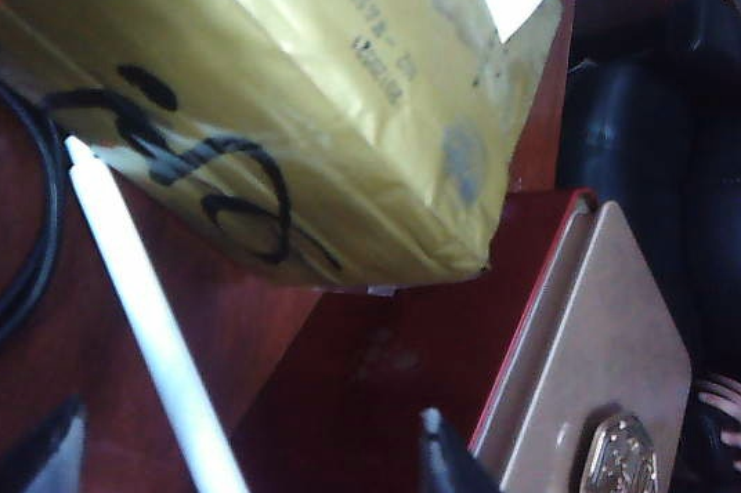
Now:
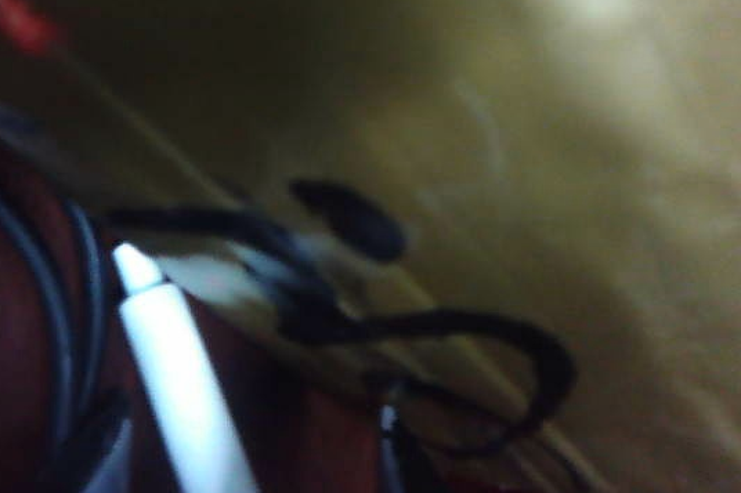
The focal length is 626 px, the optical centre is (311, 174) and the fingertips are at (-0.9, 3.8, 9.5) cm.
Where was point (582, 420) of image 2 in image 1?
[300, 202]
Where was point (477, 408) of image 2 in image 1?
[260, 210]
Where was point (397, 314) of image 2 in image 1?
[194, 146]
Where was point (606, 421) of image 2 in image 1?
[309, 200]
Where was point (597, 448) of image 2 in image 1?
[319, 223]
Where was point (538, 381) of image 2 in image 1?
[270, 178]
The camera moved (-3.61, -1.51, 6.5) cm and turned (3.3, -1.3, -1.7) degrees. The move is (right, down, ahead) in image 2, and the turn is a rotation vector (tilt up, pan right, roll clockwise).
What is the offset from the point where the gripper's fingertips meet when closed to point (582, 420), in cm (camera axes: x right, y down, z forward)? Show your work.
Same point in image 1: (300, 202)
Lens distortion: small
Without the rotation = (300, 202) rotated by (-3.3, 1.3, 1.7) degrees = (313, 238)
Disparity in x = 313 - 582 = -269 px
Pixels from centre = 313 - 311 = 2 px
Depth = (focal length * move right - pixels from centre * move ahead) / disparity = (626 * (-3.61) - 2 * 6.5) / (-269) = (-2259.86 - 13) / (-269) = -2272.86 / (-269) = 8.4 cm
Right of the camera = (x - centre x) * depth / focal length = (582 - 311) * 8.4 / 626 = 3.6 cm
Down from the camera = (y - centre y) * depth / focal length = (420 - 174) * 8.4 / 626 = 3.3 cm
Offset = (right, down, depth) - fingertips = (3.6, 3.3, 8.4) - (-0.9, 3.8, 9.5) = (4.5, -0.5, -1.1) cm
Between the fingers? maybe
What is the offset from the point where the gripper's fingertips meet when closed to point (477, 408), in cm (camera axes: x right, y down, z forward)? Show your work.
Same point in image 1: (260, 210)
Lens distortion: small
Without the rotation = (260, 210) rotated by (-3.3, 1.3, 1.7) degrees = (272, 245)
Disparity in x = 272 - 477 = -205 px
Pixels from centre = 272 - 311 = -39 px
Depth = (focal length * move right - pixels from centre * move ahead) / disparity = (626 * (-3.61) - (-39) * 6.5) / (-205) = (-2259.86 - (-253.5)) / (-205) = -2006.36 / (-205) = 9.8 cm
Right of the camera = (x - centre x) * depth / focal length = (477 - 311) * 9.8 / 626 = 2.6 cm
Down from the camera = (y - centre y) * depth / focal length = (408 - 174) * 9.8 / 626 = 3.7 cm
Offset = (right, down, depth) - fingertips = (2.6, 3.7, 9.8) - (-0.9, 3.8, 9.5) = (3.5, -0.1, 0.3) cm
Between the fingers? maybe
